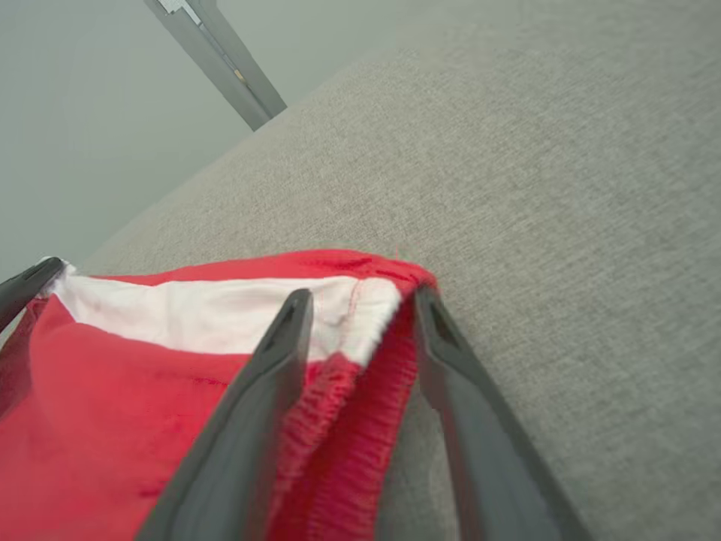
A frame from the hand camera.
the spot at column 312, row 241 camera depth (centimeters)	18
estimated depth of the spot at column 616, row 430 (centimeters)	9
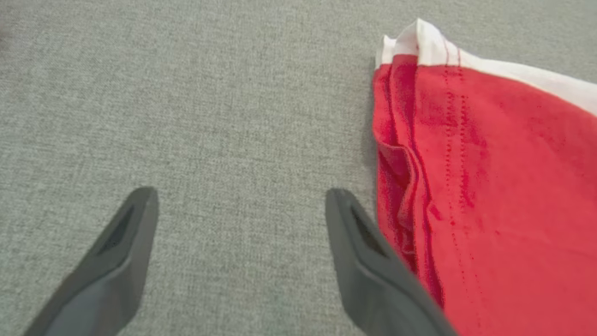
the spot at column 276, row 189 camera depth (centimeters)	16
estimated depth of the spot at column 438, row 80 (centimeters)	18
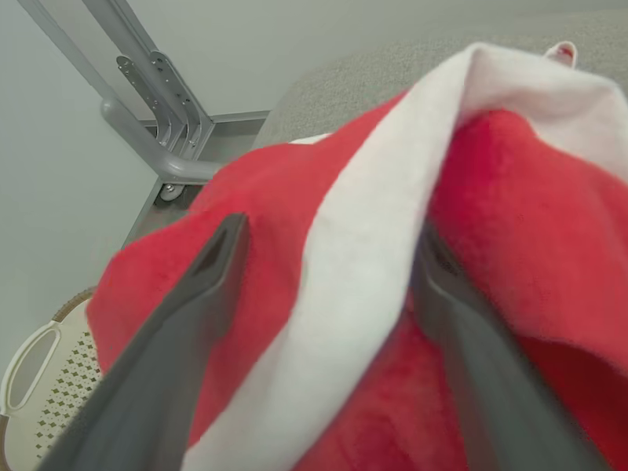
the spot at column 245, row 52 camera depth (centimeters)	63
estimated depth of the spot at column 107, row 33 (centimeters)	63
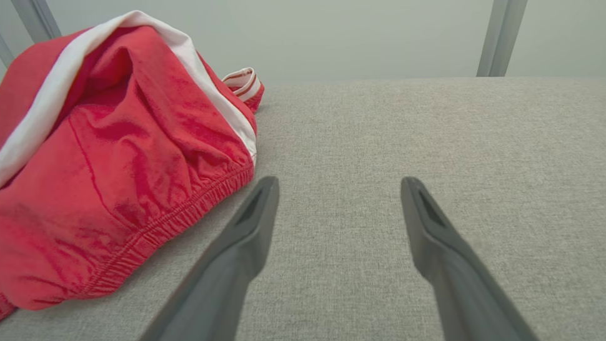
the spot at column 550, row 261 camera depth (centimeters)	17
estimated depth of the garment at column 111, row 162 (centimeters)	18
